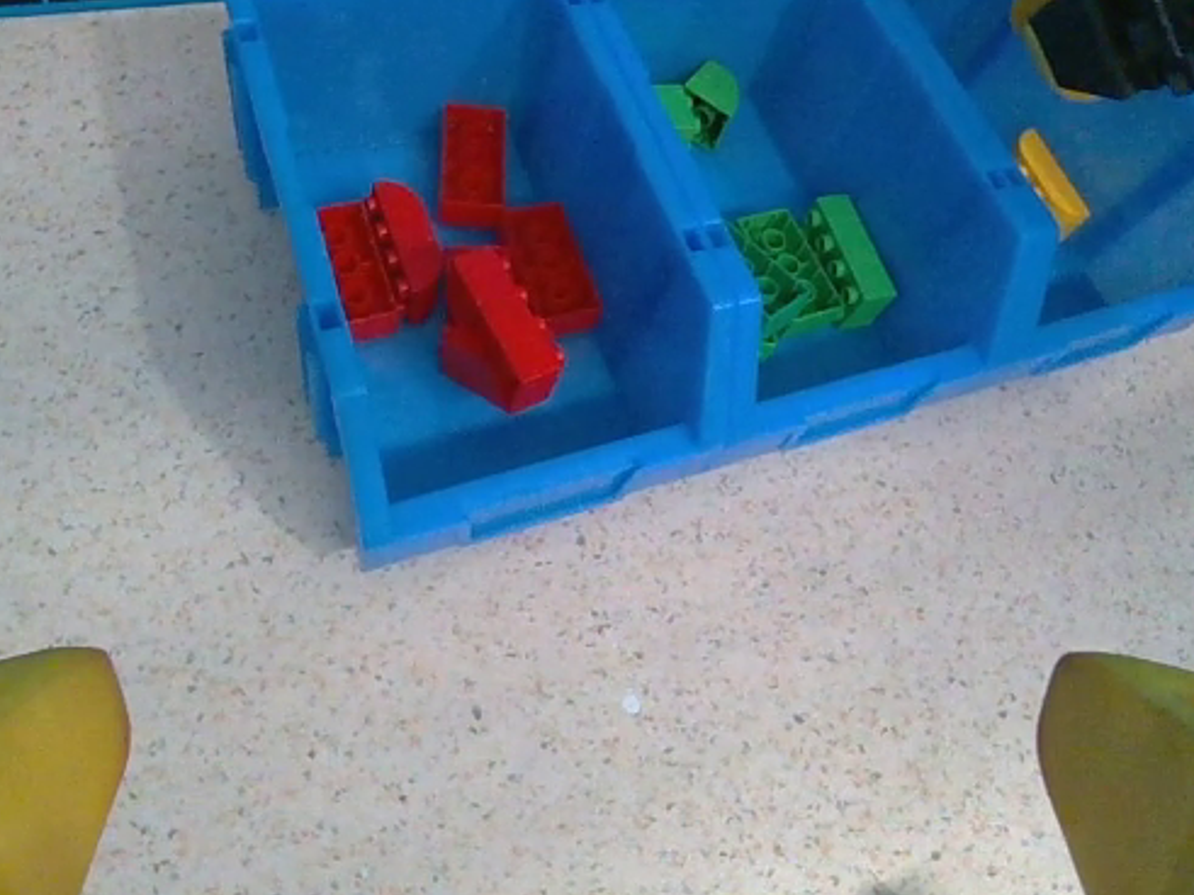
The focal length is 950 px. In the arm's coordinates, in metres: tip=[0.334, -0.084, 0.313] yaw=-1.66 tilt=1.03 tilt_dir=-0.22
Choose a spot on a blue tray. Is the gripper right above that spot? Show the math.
Blue tray: pixel (864, 35)
Spot straight below the gripper: (404, 858)
Gap right in the image ≈ 0.183 m
Gap up in the image ≈ 0.359 m
Image right, in the arm's axes = (cos(yaw), sin(yaw)) = (cos(-1.66), sin(-1.66)) = (-0.089, -0.996)
Image up, in the arm's axes = (-sin(yaw), cos(yaw)) = (0.996, -0.089)
Move = gap right × image right + gap up × image up = 0.183 × (-0.089, -0.996) + 0.359 × (0.996, -0.089) = (0.341, -0.214) m
Goal = tip + move = (0.334, -0.084) + (0.341, -0.214) = (0.675, -0.298) m
Length of the move = √(0.341² + (-0.214)²) = 0.403 m
Lined up (within 0.02 m)? 0.403 ≥ 0.02, so no
